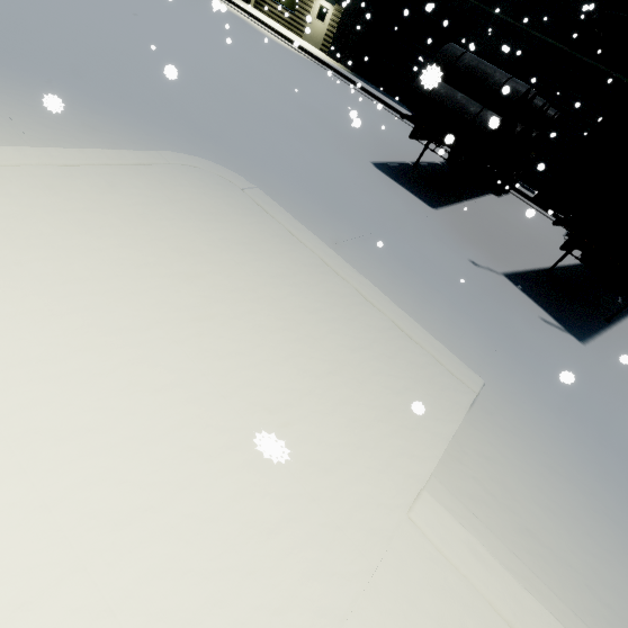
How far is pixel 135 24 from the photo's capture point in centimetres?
1076

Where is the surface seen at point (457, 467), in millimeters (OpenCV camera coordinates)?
(1473, 1583, 3662)

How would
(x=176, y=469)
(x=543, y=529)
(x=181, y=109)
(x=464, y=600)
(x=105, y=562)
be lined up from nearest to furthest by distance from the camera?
(x=105, y=562), (x=176, y=469), (x=464, y=600), (x=543, y=529), (x=181, y=109)

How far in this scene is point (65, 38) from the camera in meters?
7.66

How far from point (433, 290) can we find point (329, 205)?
261 centimetres

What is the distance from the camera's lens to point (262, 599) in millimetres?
1985

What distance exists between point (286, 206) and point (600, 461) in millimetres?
5955

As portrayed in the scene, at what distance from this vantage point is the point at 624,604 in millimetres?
3305

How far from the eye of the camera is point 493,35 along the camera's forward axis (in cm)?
1749

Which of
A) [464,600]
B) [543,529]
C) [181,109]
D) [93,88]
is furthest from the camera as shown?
[181,109]

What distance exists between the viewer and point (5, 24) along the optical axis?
6.94 m

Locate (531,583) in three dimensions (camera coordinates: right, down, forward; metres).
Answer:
(1.84, 2.28, 2.98)

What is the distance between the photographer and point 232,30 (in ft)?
54.7

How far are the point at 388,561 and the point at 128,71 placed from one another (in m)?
9.80

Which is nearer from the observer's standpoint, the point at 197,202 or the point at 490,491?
the point at 490,491

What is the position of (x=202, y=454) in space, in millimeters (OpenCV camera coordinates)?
(-775, 971, 2439)

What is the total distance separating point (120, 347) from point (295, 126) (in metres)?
9.07

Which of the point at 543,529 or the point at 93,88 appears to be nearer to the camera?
the point at 543,529

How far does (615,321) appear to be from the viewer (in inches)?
372

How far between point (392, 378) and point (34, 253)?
3.51m

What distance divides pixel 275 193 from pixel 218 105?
383cm

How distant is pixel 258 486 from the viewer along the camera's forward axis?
2425mm

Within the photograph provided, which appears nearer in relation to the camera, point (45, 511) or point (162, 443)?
point (45, 511)
